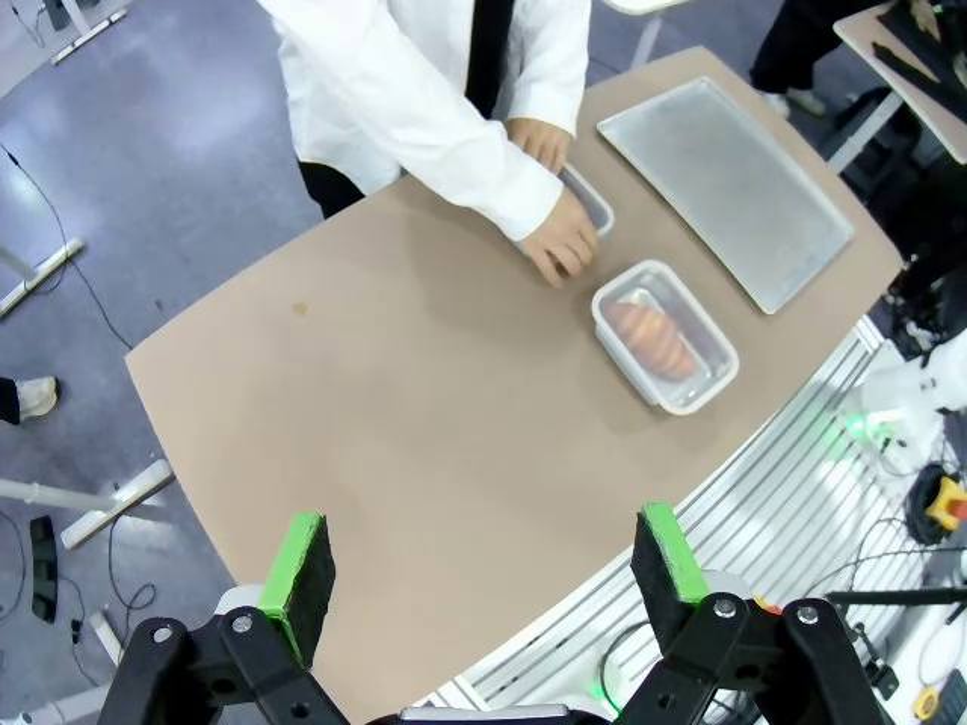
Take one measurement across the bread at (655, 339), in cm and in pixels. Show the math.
Actual size ≈ 13.0 cm
Edges: (625, 302), (686, 377)
Size in pixels = sqrt((686 - 625)^2 + (377 - 302)^2) = 97 px
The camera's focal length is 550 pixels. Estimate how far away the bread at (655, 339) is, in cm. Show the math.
Depth = focal length * actual size / size in pixels = 550 * 13.0 / 97 = 73.7 cm
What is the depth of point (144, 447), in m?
1.459
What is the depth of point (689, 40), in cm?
216.8
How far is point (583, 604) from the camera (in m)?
0.735
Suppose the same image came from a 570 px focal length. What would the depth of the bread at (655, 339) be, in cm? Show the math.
Depth = focal length * actual size / size in pixels = 570 * 13.0 / 97 = 76.4 cm
